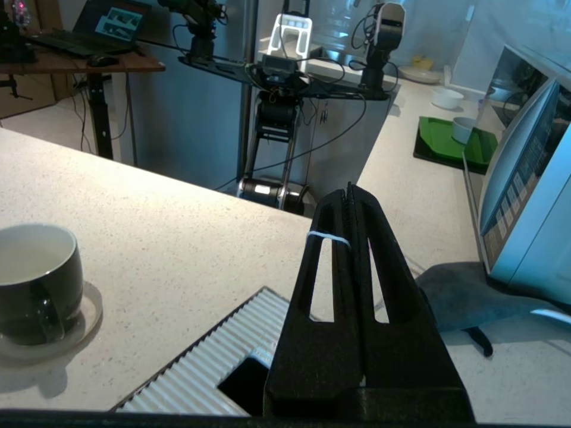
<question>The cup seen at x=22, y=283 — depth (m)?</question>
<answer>0.337 m.</answer>
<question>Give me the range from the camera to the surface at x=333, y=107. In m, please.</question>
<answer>1.588 m.</answer>
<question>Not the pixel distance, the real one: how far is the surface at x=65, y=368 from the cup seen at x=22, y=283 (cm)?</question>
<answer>9.7 cm.</answer>
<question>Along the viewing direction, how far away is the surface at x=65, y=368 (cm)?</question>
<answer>37.6 cm.</answer>
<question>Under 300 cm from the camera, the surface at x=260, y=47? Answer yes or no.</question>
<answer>Yes.</answer>
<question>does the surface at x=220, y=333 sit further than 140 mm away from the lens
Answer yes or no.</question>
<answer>Yes.</answer>
